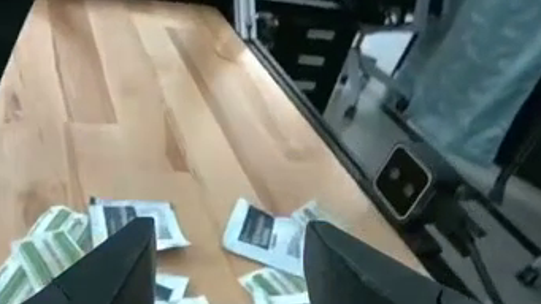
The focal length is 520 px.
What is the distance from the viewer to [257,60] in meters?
0.589

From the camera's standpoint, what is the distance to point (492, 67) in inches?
93.62

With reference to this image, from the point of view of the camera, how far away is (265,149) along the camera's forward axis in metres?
0.435

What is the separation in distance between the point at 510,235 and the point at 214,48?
5.977 ft

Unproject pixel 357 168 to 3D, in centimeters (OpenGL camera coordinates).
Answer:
(7.1, -1.4, -44.6)

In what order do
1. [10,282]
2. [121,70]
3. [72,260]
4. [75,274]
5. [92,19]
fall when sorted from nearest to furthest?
[75,274] < [10,282] < [72,260] < [121,70] < [92,19]

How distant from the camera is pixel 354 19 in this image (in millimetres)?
800

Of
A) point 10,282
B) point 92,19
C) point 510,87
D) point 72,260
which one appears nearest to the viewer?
point 10,282

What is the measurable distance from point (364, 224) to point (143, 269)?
0.318 m

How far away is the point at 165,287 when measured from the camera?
27.9cm

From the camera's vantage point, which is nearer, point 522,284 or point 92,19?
point 92,19

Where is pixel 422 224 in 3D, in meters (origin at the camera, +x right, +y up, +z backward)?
(0.107, -0.052, -0.390)

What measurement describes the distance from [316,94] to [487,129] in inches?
72.07

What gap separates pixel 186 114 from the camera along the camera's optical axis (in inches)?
17.54

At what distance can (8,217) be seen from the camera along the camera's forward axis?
0.286 m

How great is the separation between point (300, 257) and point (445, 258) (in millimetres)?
109

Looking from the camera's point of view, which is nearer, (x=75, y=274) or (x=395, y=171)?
(x=75, y=274)

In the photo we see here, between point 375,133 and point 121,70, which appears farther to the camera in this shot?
point 375,133

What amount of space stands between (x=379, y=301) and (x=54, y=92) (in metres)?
0.398

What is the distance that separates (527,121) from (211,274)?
7.737 ft

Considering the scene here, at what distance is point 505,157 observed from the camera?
245.9cm

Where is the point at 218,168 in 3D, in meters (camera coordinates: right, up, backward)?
(-0.041, -0.013, -0.391)

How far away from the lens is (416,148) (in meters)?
0.392
